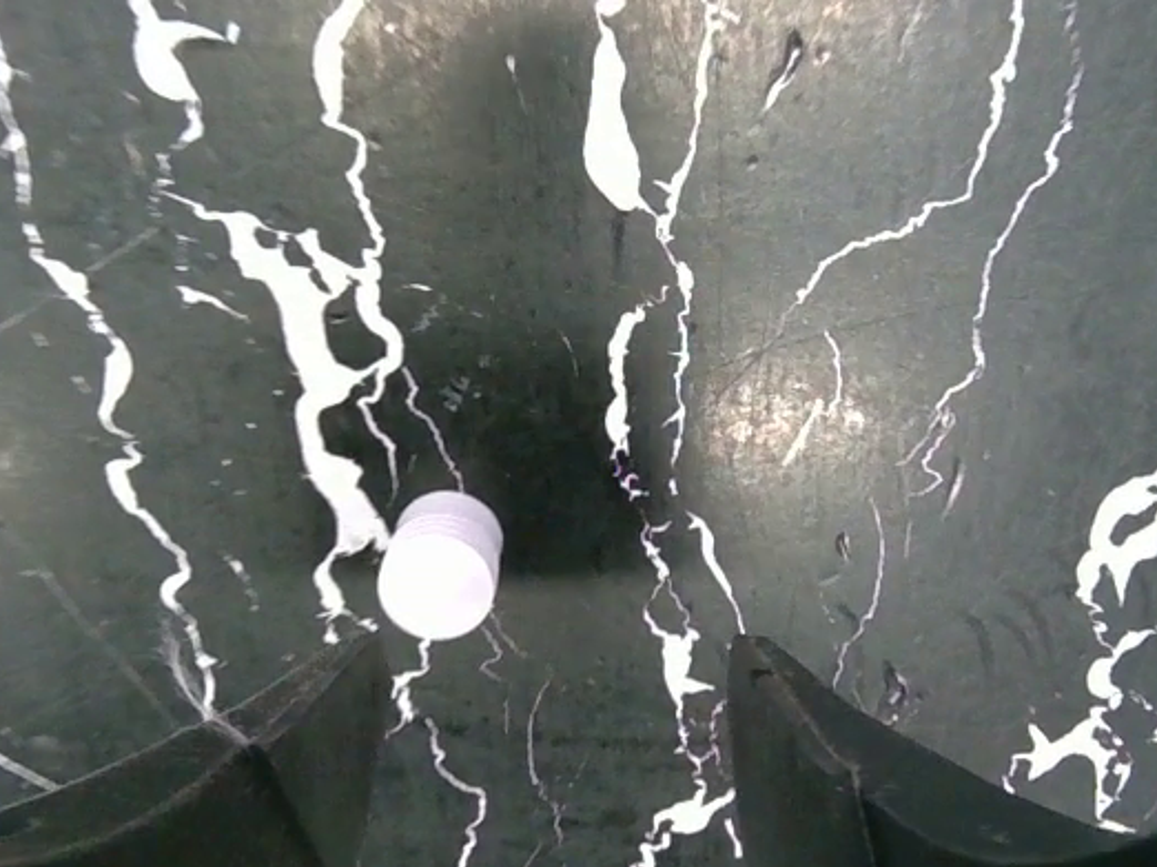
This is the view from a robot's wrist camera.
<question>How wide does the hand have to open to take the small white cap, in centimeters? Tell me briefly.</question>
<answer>2.0 centimetres, roughly.</answer>
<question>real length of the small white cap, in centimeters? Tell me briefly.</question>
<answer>2.8 centimetres end to end.</answer>
